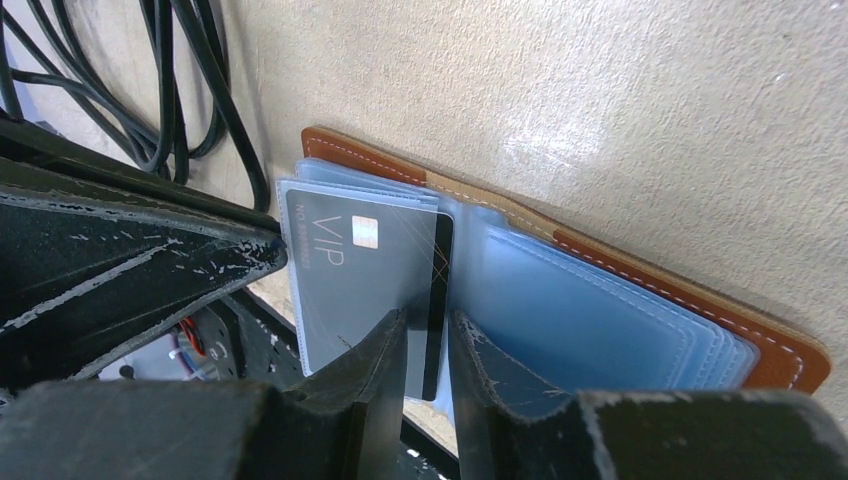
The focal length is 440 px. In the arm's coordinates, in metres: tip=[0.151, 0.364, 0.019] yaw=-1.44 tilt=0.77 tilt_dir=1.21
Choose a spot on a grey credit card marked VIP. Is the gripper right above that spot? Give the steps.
Grey credit card marked VIP: at (350, 270)
Going straight down, the gripper lands at: (427, 322)
Offset right in the image ≈ -0.023 m
Offset up in the image ≈ 0.017 m
Image right, in the arm's axes = (cos(yaw), sin(yaw)) = (cos(-1.44), sin(-1.44)) = (0.130, -0.991)
Image up, in the arm's axes = (-sin(yaw), cos(yaw)) = (0.991, 0.130)
Move = offset right * image right + offset up * image up = -0.023 * (0.130, -0.991) + 0.017 * (0.991, 0.130) = (0.014, 0.025) m
Target = tip + move = (0.151, 0.364) + (0.014, 0.025) = (0.165, 0.389) m
Distance to move = sqrt(0.014^2 + 0.025^2) = 0.029 m
Lined up (within 0.02 m)? 0.029 >= 0.02, so no
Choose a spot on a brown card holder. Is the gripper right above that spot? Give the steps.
Brown card holder: at (640, 275)
Going straight down, the gripper lands at: (427, 322)
Offset right in the image ≈ 0.061 m
Offset up in the image ≈ 0.039 m
Image right, in the arm's axes = (cos(yaw), sin(yaw)) = (cos(-1.44), sin(-1.44)) = (0.130, -0.991)
Image up, in the arm's axes = (-sin(yaw), cos(yaw)) = (0.991, 0.130)
Move = offset right * image right + offset up * image up = 0.061 * (0.130, -0.991) + 0.039 * (0.991, 0.130) = (0.047, -0.055) m
Target = tip + move = (0.151, 0.364) + (0.047, -0.055) = (0.198, 0.309) m
Distance to move = sqrt(0.047^2 + (-0.055)^2) = 0.072 m
Lined up (within 0.02 m)? 0.072 >= 0.02, so no
